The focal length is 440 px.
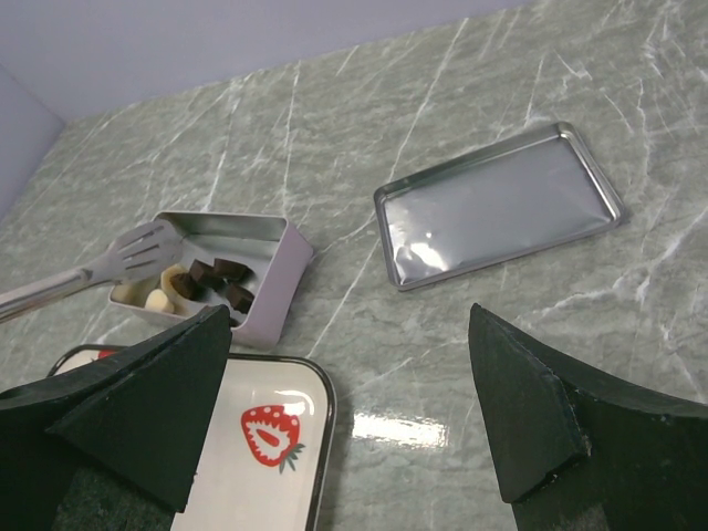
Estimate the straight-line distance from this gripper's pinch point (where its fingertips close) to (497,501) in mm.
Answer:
205

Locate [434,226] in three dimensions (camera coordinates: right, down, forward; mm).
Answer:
(65, -34, 399)

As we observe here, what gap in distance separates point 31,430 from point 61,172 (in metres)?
0.857

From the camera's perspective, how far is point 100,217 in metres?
0.625

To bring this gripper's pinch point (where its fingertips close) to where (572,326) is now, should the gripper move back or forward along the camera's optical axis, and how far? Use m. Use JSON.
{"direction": "forward", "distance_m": 0.161}

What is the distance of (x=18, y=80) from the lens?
0.793 meters

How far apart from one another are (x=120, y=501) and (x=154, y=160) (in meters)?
0.654

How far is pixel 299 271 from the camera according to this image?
41.7 cm

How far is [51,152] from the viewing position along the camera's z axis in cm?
80.7

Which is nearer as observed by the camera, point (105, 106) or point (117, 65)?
point (117, 65)

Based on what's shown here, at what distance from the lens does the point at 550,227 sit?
355 mm

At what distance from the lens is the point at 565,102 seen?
0.415 m

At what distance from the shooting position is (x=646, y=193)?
340 mm

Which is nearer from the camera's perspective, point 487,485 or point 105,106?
point 487,485

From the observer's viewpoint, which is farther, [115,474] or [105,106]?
[105,106]

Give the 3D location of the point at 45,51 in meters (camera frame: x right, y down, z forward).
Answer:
(-0.534, -0.357, 0.724)

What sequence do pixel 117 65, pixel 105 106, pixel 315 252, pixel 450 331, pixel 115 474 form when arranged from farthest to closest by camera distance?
pixel 105 106
pixel 117 65
pixel 315 252
pixel 450 331
pixel 115 474

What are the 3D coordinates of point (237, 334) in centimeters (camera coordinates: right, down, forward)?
(-10.7, 6.1, 37.1)

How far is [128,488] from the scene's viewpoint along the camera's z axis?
8.6 centimetres

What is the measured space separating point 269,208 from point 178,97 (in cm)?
37.1

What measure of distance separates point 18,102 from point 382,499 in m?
0.939

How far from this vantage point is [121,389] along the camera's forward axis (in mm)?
83

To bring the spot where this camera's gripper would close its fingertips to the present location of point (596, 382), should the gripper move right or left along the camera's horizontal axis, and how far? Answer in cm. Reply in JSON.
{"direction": "right", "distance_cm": 5.0}

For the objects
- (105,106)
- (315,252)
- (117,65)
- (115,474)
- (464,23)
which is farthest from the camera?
(105,106)

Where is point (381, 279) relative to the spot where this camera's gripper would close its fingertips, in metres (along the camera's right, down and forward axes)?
(0.022, -0.004, 0.243)

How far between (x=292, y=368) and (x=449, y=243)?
0.172 meters

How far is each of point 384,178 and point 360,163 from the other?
0.139 ft
